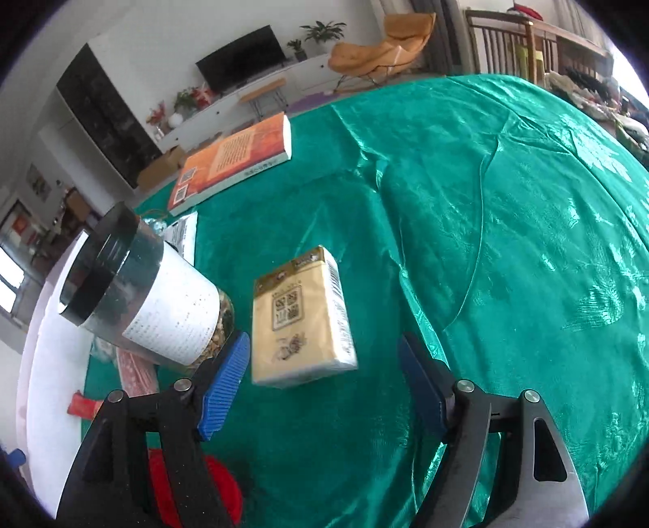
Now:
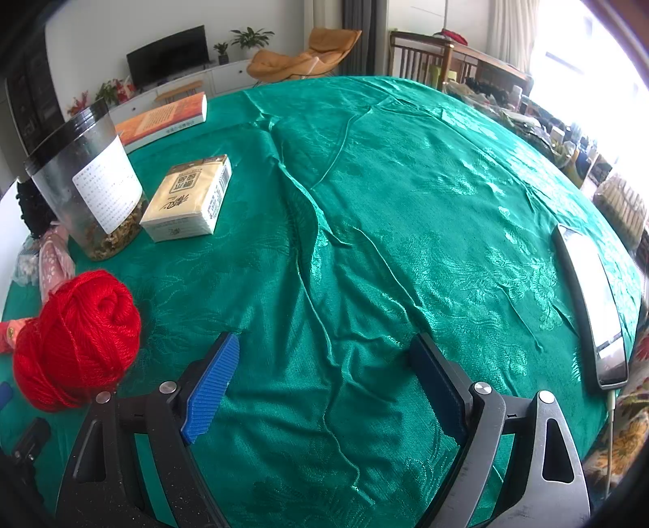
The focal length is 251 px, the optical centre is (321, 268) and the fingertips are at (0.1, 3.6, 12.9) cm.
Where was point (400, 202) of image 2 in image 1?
[546, 355]
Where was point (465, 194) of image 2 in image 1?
[613, 321]
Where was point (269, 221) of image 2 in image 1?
[388, 392]
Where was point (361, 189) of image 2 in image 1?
[505, 332]
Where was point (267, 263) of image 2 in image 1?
[380, 457]
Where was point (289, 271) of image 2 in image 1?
[402, 470]
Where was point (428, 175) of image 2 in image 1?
[580, 290]
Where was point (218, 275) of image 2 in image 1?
[326, 457]
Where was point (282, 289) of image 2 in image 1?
[392, 488]
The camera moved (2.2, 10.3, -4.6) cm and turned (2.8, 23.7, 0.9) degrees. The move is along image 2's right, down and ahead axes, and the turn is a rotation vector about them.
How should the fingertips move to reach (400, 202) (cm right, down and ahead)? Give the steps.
In image 1: (546, 355)
Lens distortion: too large to triangulate
Estimated depth ≈ 17.7 cm
Right of the camera ≈ 6.0 cm
Down from the camera ≈ -4.9 cm
From the fingertips = (right, down, depth) - fingertips = (6.0, -4.9, 17.7) - (0.1, 3.6, 12.9) = (5.9, -8.5, 4.8) cm
If I closed now, would that point be between the fingertips? no
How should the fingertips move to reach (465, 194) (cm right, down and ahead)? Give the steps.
In image 1: (613, 321)
Lens distortion: too large to triangulate
Estimated depth ≈ 18.8 cm
Right of the camera ≈ 12.8 cm
Down from the camera ≈ -6.6 cm
From the fingertips = (right, down, depth) - fingertips = (12.8, -6.6, 18.8) - (0.1, 3.6, 12.9) = (12.7, -10.2, 5.9) cm
If I closed now, would that point be between the fingertips? no
